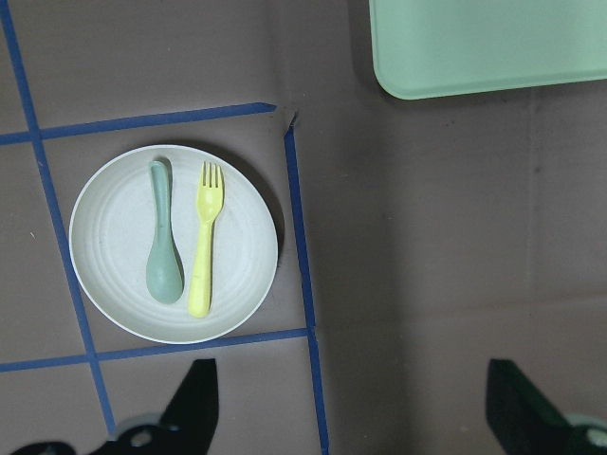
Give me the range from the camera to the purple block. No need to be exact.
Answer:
Not found
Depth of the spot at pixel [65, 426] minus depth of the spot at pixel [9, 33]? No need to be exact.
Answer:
11 centimetres
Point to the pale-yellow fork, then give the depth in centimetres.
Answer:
[202, 239], 44 centimetres
